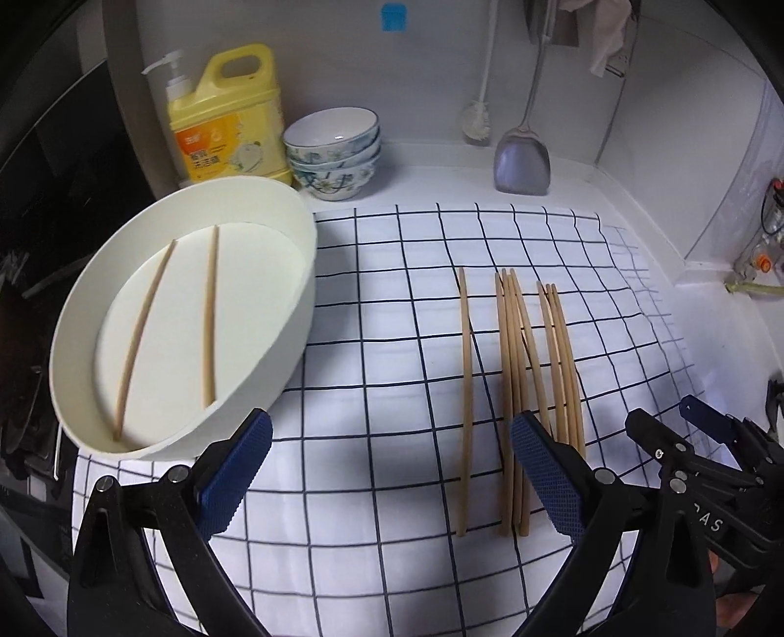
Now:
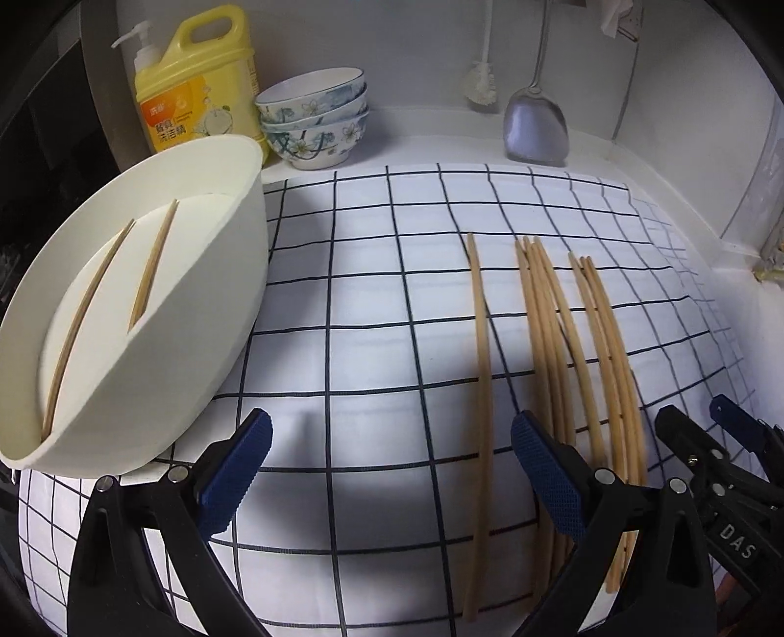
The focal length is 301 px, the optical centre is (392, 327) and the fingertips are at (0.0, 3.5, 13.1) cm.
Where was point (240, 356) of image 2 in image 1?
[299, 361]
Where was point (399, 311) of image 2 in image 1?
[409, 329]
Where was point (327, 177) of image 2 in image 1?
[348, 213]
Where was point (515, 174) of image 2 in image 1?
[500, 212]
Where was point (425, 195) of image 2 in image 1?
[427, 233]
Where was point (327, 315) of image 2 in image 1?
[360, 331]
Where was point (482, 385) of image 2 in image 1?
[466, 380]
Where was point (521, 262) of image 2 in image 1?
[498, 291]
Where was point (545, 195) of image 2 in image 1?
[524, 230]
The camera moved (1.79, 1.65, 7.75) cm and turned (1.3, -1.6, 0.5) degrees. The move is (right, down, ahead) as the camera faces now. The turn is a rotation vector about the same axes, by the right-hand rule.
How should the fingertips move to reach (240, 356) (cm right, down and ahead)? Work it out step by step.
Match in image 1: (299, 361)
Lens distortion: too large to triangulate
Estimated depth ≈ 15.5 cm
Right of the camera ≈ -8.6 cm
Down from the camera ≈ 1.6 cm
From the fingertips = (right, down, depth) − fingertips = (-8.6, 1.6, 15.5) − (0.0, 3.5, 13.1) = (-8.6, -1.9, 2.4) cm
If I closed now, would that point be between the fingertips? no
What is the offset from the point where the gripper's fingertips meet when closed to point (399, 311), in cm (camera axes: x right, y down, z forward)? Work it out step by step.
Match in image 1: (409, 329)
Lens distortion: small
Without the rotation = (409, 329) rotated by (-1.3, 1.6, -0.5) degrees = (418, 336)
Disparity in y = 336 − 311 = 25 px
Pixels from centre = 336 − 327 = 9 px
Depth = (focal length × move down − pixels from centre × move ahead) / disparity = (301 × 1.65 − 9 × 7.75) / 25 = (496.65 − 69.75) / 25 = 426.9 / 25 = 17.1 cm
Right of the camera = (x − centre x) × depth / focal length = (399 − 392) × 17.1 / 301 = 0.4 cm
Down from the camera = (y − centre y) × depth / focal length = (311 − 327) × 17.1 / 301 = -0.9 cm
From the fingertips = (right, down, depth) − fingertips = (0.4, -0.9, 17.1) − (0.0, 3.5, 13.1) = (0.4, -4.4, 4.0) cm
If I closed now, would that point be between the fingertips? no
